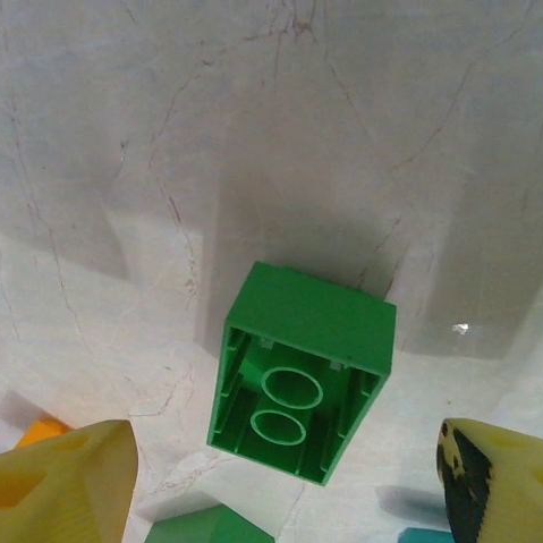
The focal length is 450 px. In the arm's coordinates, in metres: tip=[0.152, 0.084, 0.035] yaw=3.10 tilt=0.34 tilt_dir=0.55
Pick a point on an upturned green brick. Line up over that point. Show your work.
Upturned green brick: pixel (300, 368)
Going straight down, the gripper lands at: (293, 414)
Offset right in the image ≈ 0.001 m
Offset up in the image ≈ 0.015 m
Image right, in the arm's axes = (cos(yaw), sin(yaw)) = (cos(3.10), sin(3.10)) = (-0.999, 0.042)
Image up, in the arm's axes = (-sin(yaw), cos(yaw)) = (-0.042, -0.999)
Move = offset right * image right + offset up * image up = 0.001 * (-0.999, 0.042) + 0.015 * (-0.042, -0.999) = (-0.002, -0.015) m
Target = tip + move = (0.152, 0.084) + (-0.002, -0.015) = (0.150, 0.069) m
Length of the move = sqrt((-0.002)^2 + (-0.015)^2) = 0.015 m
Already lined up (within 0.02 m)? 0.015 < 0.02, so yes
